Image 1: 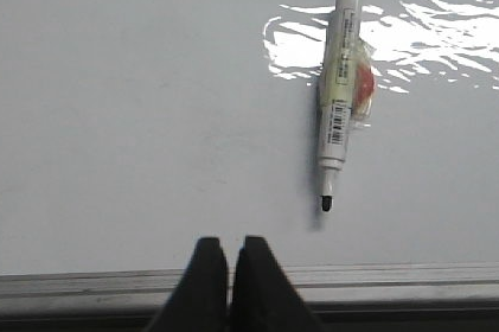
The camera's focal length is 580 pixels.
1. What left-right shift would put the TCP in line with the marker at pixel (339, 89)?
60 millimeters to the right.
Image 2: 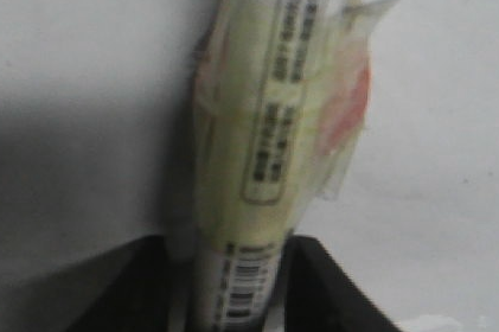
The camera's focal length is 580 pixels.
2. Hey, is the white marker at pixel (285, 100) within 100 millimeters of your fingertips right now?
Yep.
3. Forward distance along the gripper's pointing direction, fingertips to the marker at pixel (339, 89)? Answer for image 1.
191 millimeters.
